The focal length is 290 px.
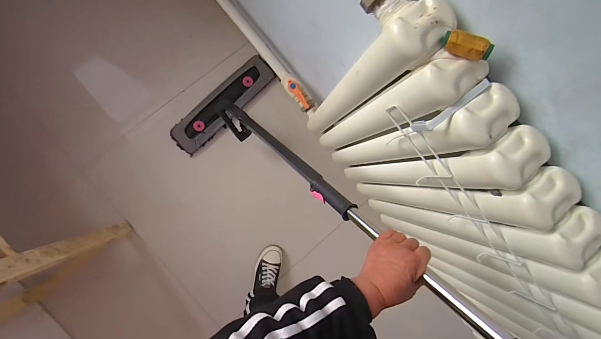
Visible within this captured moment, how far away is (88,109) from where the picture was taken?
1.702 meters

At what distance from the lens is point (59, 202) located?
109.3cm

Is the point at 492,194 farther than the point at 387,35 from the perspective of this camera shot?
Yes

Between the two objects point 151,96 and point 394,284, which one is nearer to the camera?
point 394,284

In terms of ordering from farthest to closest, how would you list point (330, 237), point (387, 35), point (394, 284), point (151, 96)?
1. point (151, 96)
2. point (330, 237)
3. point (394, 284)
4. point (387, 35)

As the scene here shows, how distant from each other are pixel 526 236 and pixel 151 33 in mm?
1852

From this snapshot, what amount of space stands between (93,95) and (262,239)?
1.379m

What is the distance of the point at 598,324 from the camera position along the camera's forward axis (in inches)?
16.51

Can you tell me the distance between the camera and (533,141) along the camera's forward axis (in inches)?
14.53

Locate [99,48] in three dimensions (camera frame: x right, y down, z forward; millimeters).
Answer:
(-1089, -651, 1582)

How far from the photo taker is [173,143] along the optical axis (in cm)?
110.1

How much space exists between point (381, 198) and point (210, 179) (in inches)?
25.08

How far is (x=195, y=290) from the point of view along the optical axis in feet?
3.593

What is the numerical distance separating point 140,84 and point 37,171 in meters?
0.744

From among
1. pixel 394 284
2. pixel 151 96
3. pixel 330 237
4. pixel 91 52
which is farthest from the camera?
pixel 151 96

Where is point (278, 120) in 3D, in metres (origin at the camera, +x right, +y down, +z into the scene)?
(-0.110, -0.250, 1.488)

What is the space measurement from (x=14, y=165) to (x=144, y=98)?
0.742 metres

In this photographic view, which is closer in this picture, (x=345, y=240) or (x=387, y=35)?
(x=387, y=35)

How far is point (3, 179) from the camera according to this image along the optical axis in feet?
5.100

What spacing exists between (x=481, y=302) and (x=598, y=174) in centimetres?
50.8

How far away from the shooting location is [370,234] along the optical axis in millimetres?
509

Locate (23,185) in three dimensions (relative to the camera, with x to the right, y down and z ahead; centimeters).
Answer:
(-153.6, 8.7, 162.2)

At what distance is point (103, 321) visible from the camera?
1.009 metres
